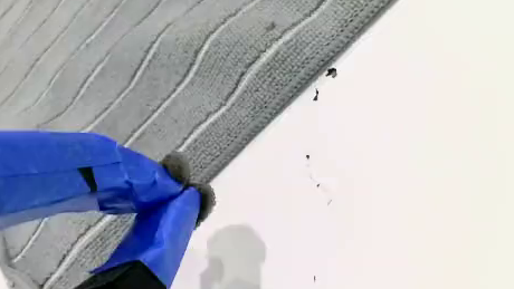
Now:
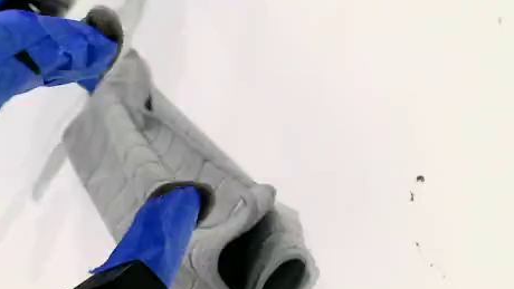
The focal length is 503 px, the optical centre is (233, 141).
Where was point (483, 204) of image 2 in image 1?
[410, 123]
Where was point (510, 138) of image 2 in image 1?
[469, 37]
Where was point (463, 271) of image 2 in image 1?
[362, 208]
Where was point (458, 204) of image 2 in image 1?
[379, 119]
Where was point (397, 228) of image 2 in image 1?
[296, 140]
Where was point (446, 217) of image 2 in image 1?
[359, 133]
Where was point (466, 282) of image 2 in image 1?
[363, 223]
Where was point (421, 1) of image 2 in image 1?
out of view
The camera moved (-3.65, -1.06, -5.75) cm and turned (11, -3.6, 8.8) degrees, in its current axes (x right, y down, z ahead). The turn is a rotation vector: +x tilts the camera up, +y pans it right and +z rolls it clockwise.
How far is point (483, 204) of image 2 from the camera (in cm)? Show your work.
Match in image 1: (410, 123)
Lens distortion: small
Corrected for the turn = (410, 123) rotated by (-11, 3.6, -8.8) degrees = (450, 190)
Disparity in x = 450 - 483 = -33 px
Pixels from centre = 450 - 233 = 217 px
Depth = (focal length * move right - pixels from centre * move ahead) / disparity = (503 * (-3.65) - 217 * (-5.75)) / (-33) = (-1835.95 - (-1247.75)) / (-33) = -588.2 / (-33) = 17.8 cm
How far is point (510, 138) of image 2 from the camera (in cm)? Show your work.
Match in image 1: (469, 37)
Lens distortion: small
Corrected for the turn = (469, 37) rotated by (-11, 3.6, -8.8) degrees = (490, 96)
Disparity in y = 96 - 138 = -42 px
Pixels from centre = 96 - 141 = -45 px
Depth = (focal length * move down - pixels from centre * move ahead) / disparity = (503 * (-1.06) - (-45) * (-5.75)) / (-42) = (-533.18 - 258.75) / (-42) = -791.93 / (-42) = 18.9 cm
